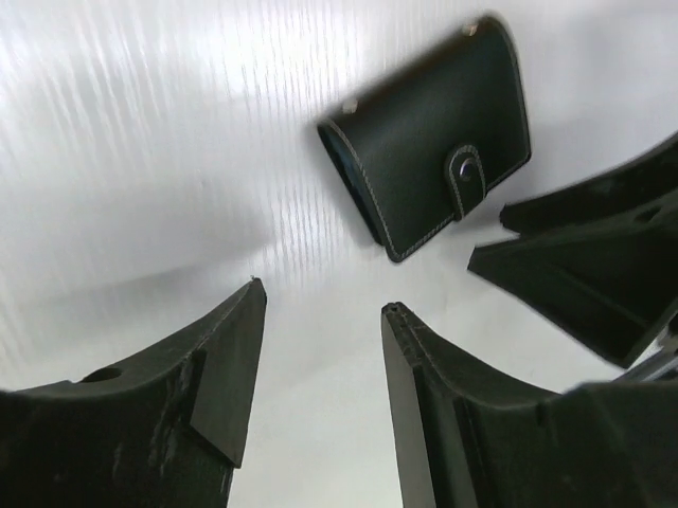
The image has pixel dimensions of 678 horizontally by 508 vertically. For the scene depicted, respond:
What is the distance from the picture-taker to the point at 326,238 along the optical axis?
199mm

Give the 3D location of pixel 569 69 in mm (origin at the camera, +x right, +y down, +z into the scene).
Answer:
(139, -116, 250)

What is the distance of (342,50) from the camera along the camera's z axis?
0.176 m

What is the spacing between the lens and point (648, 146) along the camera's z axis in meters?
0.320

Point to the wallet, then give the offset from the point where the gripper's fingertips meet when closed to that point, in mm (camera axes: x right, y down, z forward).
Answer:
(424,143), offset (44, -71, 38)

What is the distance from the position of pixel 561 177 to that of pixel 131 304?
26.7 cm

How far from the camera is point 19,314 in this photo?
145mm

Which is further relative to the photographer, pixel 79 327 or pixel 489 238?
pixel 489 238

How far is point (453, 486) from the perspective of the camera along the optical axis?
67 millimetres

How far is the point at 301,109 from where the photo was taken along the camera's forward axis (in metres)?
0.175

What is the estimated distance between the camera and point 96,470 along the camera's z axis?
0.178 ft

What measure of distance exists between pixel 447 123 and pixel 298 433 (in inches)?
6.97

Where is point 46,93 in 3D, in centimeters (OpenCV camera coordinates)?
(-9.5, -5.3, 13.2)

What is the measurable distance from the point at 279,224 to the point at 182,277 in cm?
4.6

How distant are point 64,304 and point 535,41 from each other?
264 millimetres

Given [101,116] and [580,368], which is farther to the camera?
[580,368]

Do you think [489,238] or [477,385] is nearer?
[477,385]

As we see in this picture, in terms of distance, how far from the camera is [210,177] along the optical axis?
0.164 meters
